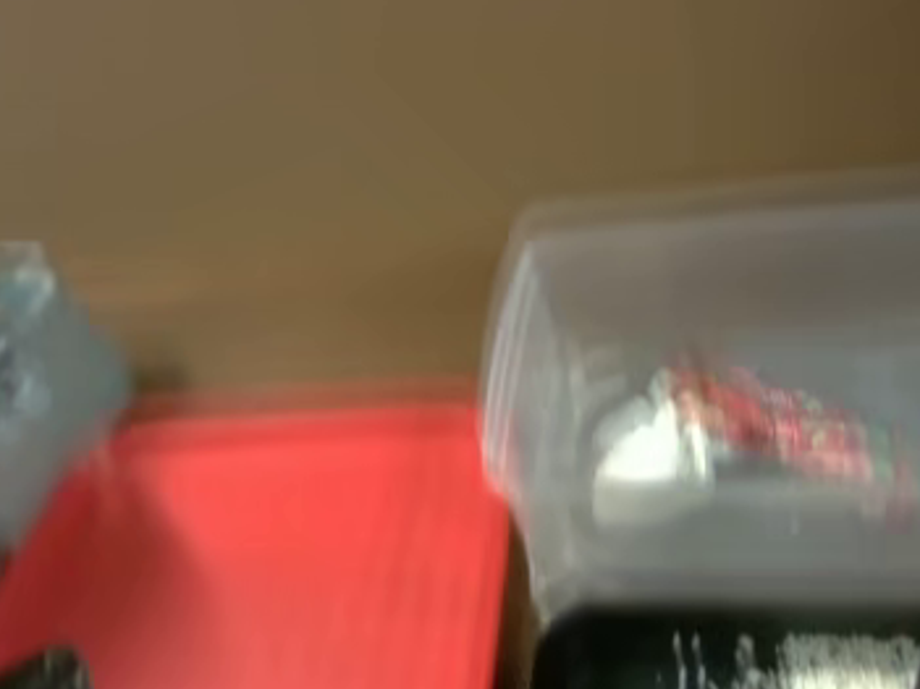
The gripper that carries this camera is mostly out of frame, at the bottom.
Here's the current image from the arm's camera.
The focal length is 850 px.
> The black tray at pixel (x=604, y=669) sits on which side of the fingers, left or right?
My answer: right.
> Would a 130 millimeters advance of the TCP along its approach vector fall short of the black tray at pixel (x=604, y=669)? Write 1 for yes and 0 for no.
1
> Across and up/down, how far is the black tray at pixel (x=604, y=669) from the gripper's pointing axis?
You'd move 46 millimeters to the right and 211 millimeters down.
